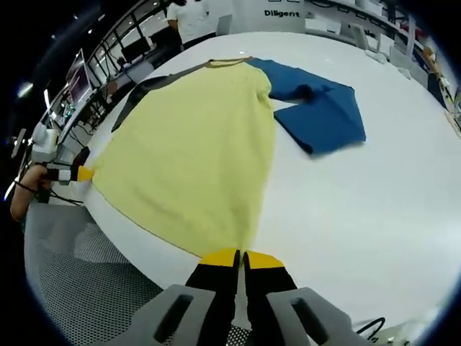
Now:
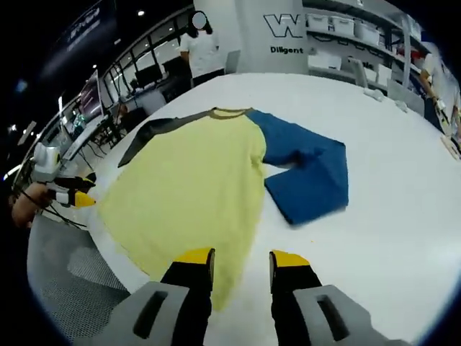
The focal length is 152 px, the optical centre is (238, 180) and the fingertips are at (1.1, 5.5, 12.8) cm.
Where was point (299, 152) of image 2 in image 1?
[307, 87]
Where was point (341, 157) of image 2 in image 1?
[351, 97]
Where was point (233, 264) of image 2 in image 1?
[247, 206]
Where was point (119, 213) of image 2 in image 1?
[114, 176]
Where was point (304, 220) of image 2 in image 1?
[324, 151]
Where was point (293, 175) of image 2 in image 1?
[303, 109]
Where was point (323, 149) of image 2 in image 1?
[331, 88]
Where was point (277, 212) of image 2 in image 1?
[293, 142]
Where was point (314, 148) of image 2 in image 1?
[322, 86]
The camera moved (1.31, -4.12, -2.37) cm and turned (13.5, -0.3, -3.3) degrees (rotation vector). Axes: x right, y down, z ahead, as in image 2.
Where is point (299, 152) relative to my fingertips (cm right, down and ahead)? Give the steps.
In image 1: (307, 87)
Lens distortion: too large to triangulate
Depth by eye ≈ 22.4 cm
Right of the camera ≈ 9.5 cm
Down from the camera ≈ -4.4 cm
Offset = (right, down, depth) - fingertips = (9.5, -4.4, 22.4) - (1.1, 5.5, 12.8) = (8.4, -9.9, 9.6) cm
Between the fingers? no
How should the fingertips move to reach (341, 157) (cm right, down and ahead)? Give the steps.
In image 1: (351, 97)
Lens distortion: too large to triangulate
Depth by eye ≈ 21.8 cm
Right of the camera ≈ 17.8 cm
Down from the camera ≈ -4.0 cm
Offset = (right, down, depth) - fingertips = (17.8, -4.0, 21.8) - (1.1, 5.5, 12.8) = (16.7, -9.5, 9.0) cm
Between the fingers? no
